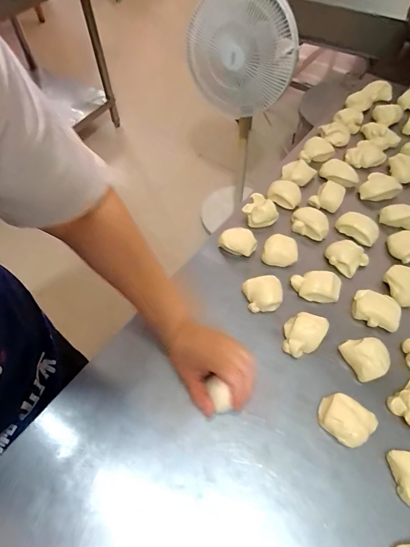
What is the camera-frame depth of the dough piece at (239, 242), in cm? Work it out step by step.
Edge pixels: (217, 242), (257, 242)
Actual size across the view: about 7.1 cm
Size in the image = 257 - 217 = 40 px
Focal length: about 340 px
Depth = focal length * actual size / size in the image = 340 * 7.1 / 40 = 60.4 cm
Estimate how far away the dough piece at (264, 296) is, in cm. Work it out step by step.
Edge pixels: (241, 291), (283, 291)
Actual size across the view: about 6.6 cm
Size in the image = 283 - 241 = 42 px
Depth = focal length * actual size / size in the image = 340 * 6.6 / 42 = 53.4 cm
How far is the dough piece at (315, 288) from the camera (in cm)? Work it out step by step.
Edge pixels: (290, 284), (341, 284)
Actual size across the view: about 8.4 cm
Size in the image = 341 - 290 = 51 px
Depth = focal length * actual size / size in the image = 340 * 8.4 / 51 = 56.0 cm
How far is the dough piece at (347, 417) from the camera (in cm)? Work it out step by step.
Edge pixels: (321, 401), (369, 437)
Actual size across the view: about 8.0 cm
Size in the image = sqrt((369 - 321)^2 + (437 - 401)^2) = 60 px
Depth = focal length * actual size / size in the image = 340 * 8.0 / 60 = 45.3 cm
